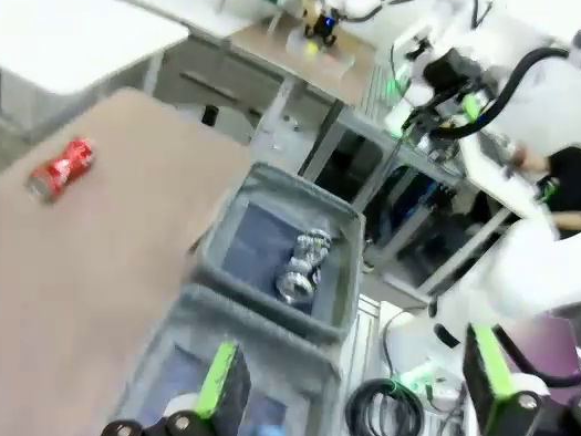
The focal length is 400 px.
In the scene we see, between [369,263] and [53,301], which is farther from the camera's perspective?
[369,263]

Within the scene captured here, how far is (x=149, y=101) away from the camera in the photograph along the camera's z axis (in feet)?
2.618

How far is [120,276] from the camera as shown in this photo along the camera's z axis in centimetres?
49.9

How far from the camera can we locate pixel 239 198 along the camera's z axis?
68.7 cm

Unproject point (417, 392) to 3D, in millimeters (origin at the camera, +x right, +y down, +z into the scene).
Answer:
(254, 343, 717)

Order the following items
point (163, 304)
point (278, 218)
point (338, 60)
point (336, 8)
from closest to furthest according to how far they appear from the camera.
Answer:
point (163, 304) → point (278, 218) → point (336, 8) → point (338, 60)

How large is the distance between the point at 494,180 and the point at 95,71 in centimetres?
167.6

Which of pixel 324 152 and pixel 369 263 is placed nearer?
pixel 324 152

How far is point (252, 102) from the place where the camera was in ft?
9.196

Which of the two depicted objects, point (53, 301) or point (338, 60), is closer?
point (53, 301)

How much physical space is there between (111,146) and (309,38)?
123.6 centimetres

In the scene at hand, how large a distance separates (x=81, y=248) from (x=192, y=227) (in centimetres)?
17.9

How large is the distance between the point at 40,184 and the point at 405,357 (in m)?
0.707

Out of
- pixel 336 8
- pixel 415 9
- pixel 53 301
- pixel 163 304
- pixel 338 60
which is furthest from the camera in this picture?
pixel 415 9

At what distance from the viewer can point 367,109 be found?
176.1cm

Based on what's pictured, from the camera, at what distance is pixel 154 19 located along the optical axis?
1.134 metres

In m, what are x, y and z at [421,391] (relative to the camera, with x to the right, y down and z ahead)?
(0.262, 0.343, 0.721)

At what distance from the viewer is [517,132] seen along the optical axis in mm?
2863

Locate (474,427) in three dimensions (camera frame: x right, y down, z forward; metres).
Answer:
(0.380, 0.426, 0.685)

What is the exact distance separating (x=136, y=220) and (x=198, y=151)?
22.9 centimetres

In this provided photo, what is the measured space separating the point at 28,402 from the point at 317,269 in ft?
1.504

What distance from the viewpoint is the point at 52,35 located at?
831 millimetres

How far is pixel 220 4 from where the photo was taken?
5.349ft
